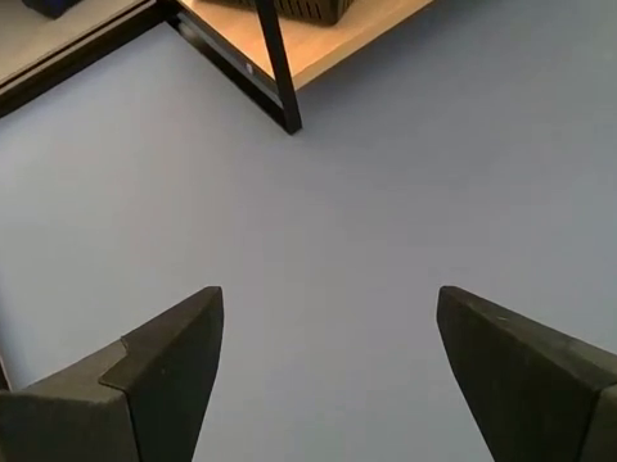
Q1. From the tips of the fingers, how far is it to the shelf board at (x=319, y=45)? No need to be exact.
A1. roughly 22cm

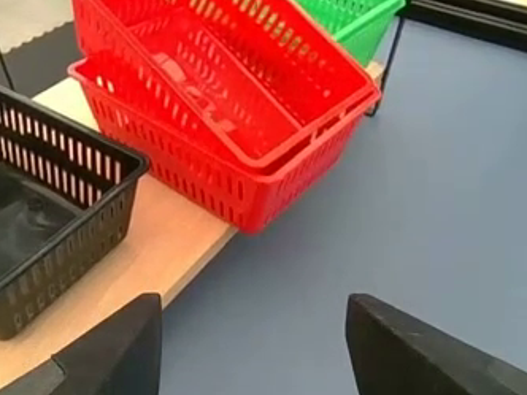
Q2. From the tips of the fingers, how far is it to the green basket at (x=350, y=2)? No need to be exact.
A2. roughly 37cm

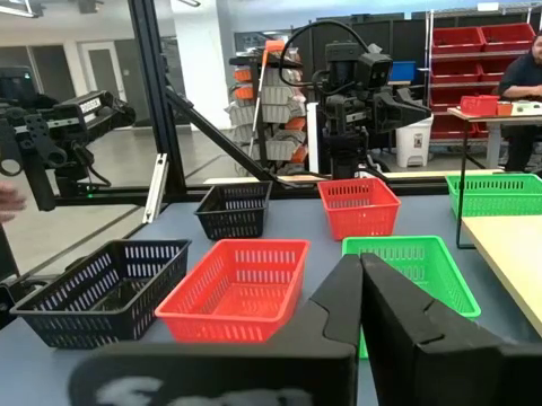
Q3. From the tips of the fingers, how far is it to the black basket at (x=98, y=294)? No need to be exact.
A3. roughly 43cm

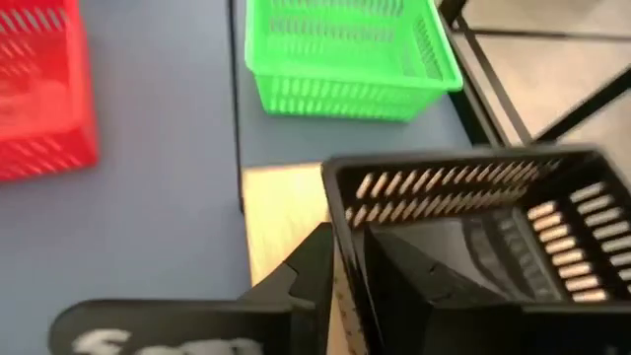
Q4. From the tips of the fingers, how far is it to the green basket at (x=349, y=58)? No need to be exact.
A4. roughly 23cm

